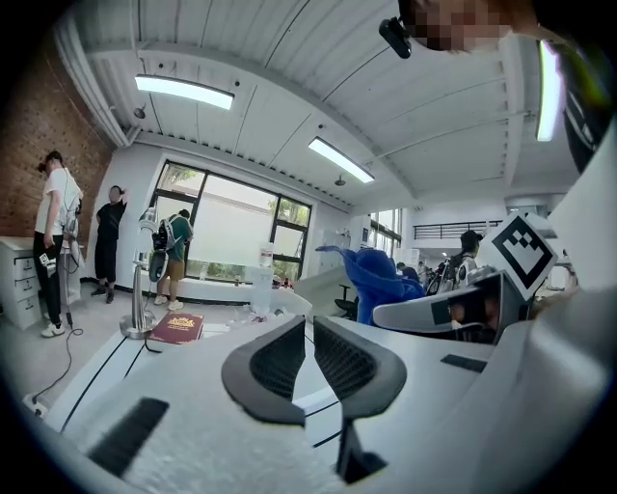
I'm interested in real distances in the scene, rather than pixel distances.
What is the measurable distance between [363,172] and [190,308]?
3.528 metres

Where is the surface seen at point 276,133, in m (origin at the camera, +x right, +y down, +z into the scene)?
(-0.487, -1.684, 1.847)

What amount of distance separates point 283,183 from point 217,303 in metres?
2.763

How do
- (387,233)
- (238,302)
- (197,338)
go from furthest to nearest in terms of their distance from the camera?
(387,233)
(238,302)
(197,338)

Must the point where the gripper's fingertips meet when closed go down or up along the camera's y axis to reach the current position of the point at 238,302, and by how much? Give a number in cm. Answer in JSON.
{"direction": "down", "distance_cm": 105.2}

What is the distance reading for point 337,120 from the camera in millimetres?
1388

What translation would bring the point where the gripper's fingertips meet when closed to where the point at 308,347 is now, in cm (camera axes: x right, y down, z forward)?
(-0.7, 35.8, 40.6)

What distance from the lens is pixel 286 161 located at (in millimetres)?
2529

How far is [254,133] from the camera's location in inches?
73.16

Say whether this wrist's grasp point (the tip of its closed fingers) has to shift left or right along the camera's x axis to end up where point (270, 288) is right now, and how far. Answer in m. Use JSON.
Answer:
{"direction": "left", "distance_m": 0.719}

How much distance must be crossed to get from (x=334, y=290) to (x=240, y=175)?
3.054 m

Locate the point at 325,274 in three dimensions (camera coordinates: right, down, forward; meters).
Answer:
(0.345, 0.600, 2.969)

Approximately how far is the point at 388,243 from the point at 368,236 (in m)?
2.057

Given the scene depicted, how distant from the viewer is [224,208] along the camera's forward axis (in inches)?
107.31

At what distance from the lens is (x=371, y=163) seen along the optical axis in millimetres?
2187

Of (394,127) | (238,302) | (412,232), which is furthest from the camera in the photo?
(412,232)

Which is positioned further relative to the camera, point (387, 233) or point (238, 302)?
point (387, 233)

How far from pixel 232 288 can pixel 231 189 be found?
6.728 ft

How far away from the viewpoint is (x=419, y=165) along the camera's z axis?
1.879 meters

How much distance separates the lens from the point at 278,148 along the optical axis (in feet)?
7.143

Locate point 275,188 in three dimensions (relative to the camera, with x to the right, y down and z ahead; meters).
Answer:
(-0.751, -1.282, 3.106)

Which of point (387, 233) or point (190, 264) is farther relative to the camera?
point (387, 233)

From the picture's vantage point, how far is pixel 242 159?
2.487m

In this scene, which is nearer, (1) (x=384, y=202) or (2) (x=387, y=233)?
(1) (x=384, y=202)

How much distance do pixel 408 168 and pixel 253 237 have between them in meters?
3.302

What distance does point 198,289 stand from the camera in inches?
85.96

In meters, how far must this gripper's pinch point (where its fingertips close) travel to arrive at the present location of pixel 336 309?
2.959
